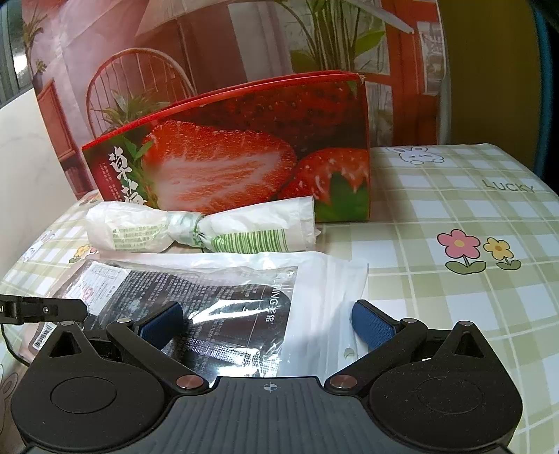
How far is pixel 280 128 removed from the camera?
192mm

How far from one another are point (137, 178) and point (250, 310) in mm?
193

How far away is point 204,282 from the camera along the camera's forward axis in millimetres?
191

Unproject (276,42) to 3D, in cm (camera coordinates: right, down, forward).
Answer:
(1.7, -38.7, 39.7)

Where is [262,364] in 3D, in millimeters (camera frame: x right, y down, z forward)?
(-3, 64, 127)

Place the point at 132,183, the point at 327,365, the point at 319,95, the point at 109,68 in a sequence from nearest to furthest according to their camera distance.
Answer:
1. the point at 327,365
2. the point at 319,95
3. the point at 132,183
4. the point at 109,68

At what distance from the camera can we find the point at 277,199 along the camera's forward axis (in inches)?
9.18

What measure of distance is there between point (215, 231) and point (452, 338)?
192mm

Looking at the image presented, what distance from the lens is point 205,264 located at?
0.209 m

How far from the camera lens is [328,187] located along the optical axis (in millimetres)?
217

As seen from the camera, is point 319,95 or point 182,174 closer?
point 319,95

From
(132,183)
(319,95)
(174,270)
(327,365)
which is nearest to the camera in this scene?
(327,365)

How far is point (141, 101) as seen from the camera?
51.4 centimetres

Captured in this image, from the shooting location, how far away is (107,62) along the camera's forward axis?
0.460 metres

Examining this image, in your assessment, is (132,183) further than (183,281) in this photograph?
Yes

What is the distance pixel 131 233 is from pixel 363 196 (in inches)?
8.61

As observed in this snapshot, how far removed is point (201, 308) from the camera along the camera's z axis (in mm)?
173

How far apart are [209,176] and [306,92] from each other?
0.115m

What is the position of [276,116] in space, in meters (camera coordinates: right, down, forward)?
(0.007, -0.098, 0.186)

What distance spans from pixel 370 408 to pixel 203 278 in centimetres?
16.5

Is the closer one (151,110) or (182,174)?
(182,174)

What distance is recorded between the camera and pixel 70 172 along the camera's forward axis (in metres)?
0.783

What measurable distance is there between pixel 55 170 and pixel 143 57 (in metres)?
0.739
